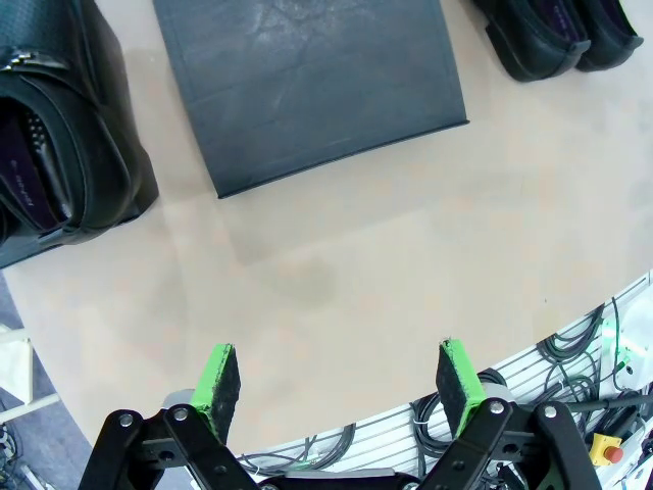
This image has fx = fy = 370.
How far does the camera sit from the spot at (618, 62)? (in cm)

28.4 cm or so.

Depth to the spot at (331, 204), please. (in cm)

About 34.1 cm.

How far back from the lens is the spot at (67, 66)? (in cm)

It's about 16.5 cm away.

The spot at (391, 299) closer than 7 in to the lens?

No.

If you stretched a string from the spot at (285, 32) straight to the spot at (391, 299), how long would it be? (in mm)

I'd say 262 mm.

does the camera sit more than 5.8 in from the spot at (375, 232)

Yes.

